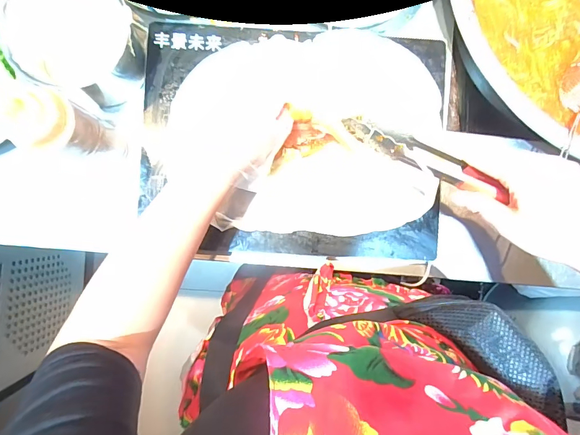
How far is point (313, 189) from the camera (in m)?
0.471
